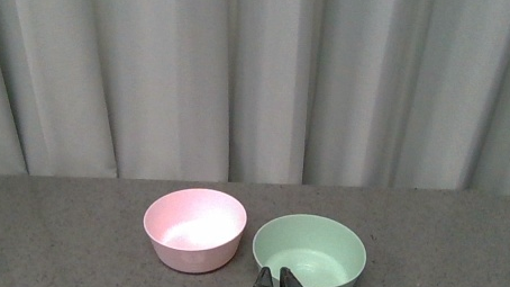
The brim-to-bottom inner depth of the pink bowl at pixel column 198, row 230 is 0.044 m.
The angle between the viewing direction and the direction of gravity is 64 degrees.
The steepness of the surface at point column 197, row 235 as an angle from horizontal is 7 degrees.
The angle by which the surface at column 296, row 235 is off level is 71 degrees.
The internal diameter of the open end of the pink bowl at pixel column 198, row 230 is 0.116 m.
